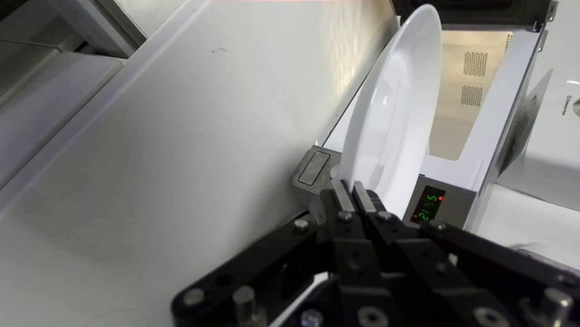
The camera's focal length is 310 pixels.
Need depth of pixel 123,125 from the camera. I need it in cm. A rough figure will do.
28

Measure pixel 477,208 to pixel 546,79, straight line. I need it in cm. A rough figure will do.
45

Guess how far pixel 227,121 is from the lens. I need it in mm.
372

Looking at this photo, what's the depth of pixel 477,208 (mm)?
412

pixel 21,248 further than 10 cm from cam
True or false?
True

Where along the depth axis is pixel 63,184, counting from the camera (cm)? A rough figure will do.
25

